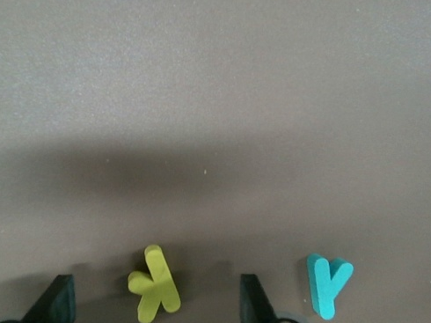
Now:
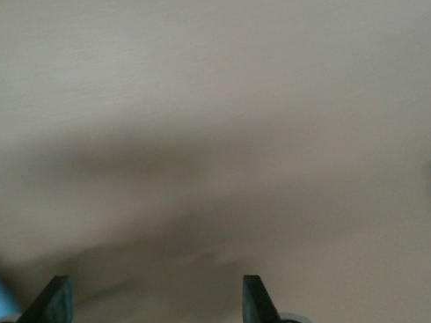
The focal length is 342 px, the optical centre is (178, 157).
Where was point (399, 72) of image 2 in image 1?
[264, 153]
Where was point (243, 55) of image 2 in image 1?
[62, 115]
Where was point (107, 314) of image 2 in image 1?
out of view
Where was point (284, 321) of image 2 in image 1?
on the gripper
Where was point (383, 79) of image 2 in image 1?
[244, 160]
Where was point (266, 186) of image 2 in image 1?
[82, 273]
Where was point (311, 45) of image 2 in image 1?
[152, 111]
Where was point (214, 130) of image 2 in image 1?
[16, 201]
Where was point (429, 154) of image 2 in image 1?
[296, 253]
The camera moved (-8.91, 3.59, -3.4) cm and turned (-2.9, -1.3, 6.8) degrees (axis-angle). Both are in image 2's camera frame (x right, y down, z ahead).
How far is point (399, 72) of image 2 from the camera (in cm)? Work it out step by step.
Match in image 1: (264, 153)
Lens distortion: small
With the camera's turn undone = (264, 153) rotated by (2.9, 1.3, -6.8) degrees = (270, 125)
Disparity in x = 270 - 399 = -129 px
Pixels from centre = 270 - 178 = 92 px
Depth = (focal length · move right - pixels from centre · move ahead) / disparity = (342 · (-8.91) - 92 · (-3.4)) / (-129) = (-3047.22 - (-312.8)) / (-129) = -2734.42 / (-129) = 21.2 cm
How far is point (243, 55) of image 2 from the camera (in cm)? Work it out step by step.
Match in image 1: (62, 115)
Lens distortion: small
With the camera's turn undone = (62, 115) rotated by (2.9, 1.3, -6.8) degrees = (65, 111)
Disparity in x = 65 - 243 = -178 px
Pixels from centre = 65 - 178 = -113 px
Depth = (focal length · move right - pixels from centre · move ahead) / disparity = (342 · (-8.91) - (-113) · (-3.4)) / (-178) = (-3047.22 - 384.2) / (-178) = -3431.42 / (-178) = 19.3 cm
